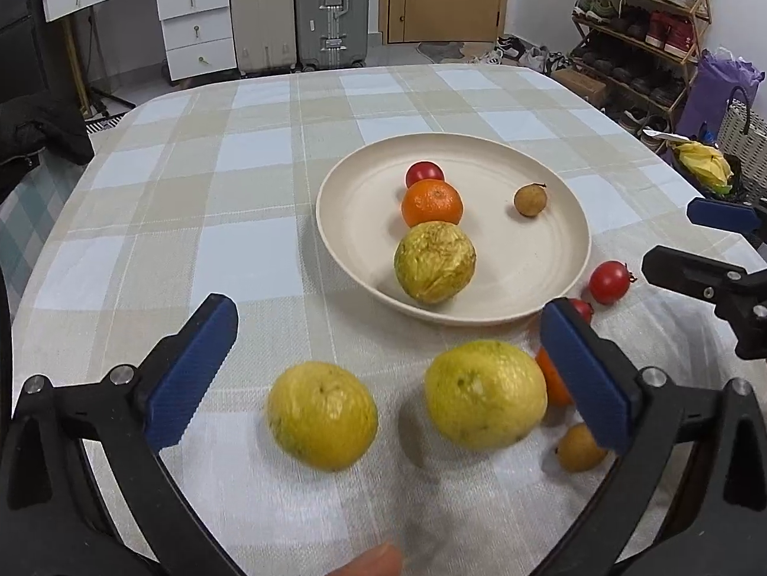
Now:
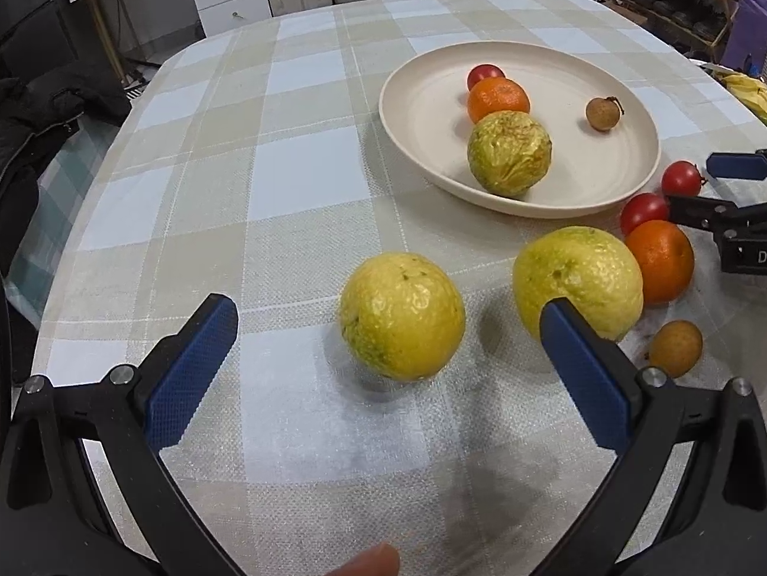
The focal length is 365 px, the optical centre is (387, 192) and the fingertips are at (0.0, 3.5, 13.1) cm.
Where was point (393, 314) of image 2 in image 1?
[309, 421]
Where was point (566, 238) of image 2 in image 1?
[472, 351]
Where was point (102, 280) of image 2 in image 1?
[56, 341]
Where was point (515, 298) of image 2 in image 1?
[426, 399]
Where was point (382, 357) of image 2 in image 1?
[301, 453]
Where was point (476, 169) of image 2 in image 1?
[400, 279]
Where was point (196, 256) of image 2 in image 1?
[143, 334]
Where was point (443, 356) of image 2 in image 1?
[353, 456]
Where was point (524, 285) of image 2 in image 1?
[433, 389]
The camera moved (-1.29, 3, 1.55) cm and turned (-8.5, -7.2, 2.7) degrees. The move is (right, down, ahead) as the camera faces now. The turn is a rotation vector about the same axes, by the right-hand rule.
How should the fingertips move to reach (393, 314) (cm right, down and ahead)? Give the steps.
Match in image 1: (309, 421)
Lens distortion: too large to triangulate
Depth ≈ 12.1 cm
Right of the camera ≈ 0.2 cm
Down from the camera ≈ 4.2 cm
Offset = (right, down, depth) − fingertips = (0.2, 4.2, 12.1) − (0.0, 3.5, 13.1) = (0.2, 0.7, -1.0) cm
Between the fingers? yes
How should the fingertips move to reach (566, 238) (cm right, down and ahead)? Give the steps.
Match in image 1: (472, 351)
Lens distortion: too large to triangulate
Depth ≈ 12.8 cm
Right of the camera ≈ 6.9 cm
Down from the camera ≈ 1.8 cm
Offset = (right, down, depth) − fingertips = (6.9, 1.8, 12.8) − (0.0, 3.5, 13.1) = (6.9, -1.7, -0.3) cm
Between the fingers? no
